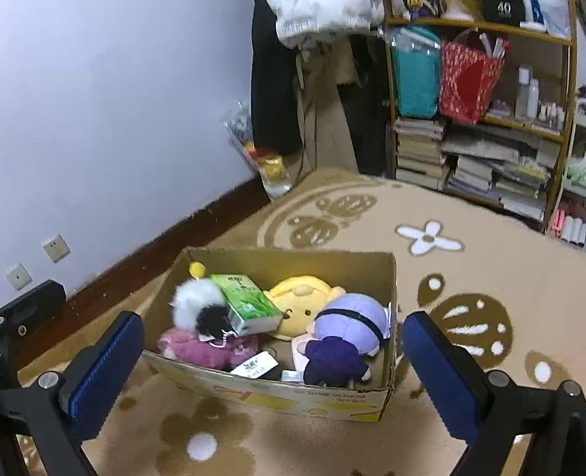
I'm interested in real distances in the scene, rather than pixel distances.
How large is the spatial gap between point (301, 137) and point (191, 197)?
0.530 metres

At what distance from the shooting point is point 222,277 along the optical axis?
0.328 m

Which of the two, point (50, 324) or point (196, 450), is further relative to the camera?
point (50, 324)

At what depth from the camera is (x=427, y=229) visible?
47.3 cm

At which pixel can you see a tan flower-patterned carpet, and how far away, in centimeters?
(499,253), 40.1 centimeters

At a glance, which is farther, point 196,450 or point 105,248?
point 105,248

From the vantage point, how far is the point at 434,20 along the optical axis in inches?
29.28

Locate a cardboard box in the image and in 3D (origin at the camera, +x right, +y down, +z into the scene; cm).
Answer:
(275, 391), at (-1.3, 12.6, 23.0)

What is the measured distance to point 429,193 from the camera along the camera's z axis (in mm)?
565

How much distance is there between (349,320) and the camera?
258 mm

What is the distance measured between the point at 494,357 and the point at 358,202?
378 mm

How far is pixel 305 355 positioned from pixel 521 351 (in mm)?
269

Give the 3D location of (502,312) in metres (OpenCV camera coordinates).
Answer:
(0.274, 0.099, 0.324)

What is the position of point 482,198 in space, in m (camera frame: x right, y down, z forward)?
(0.720, -0.141, 1.002)

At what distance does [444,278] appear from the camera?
388mm

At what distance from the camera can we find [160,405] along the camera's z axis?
0.306 metres

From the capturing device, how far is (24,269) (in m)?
0.814

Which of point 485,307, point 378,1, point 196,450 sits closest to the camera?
point 196,450

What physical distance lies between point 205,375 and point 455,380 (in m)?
0.225
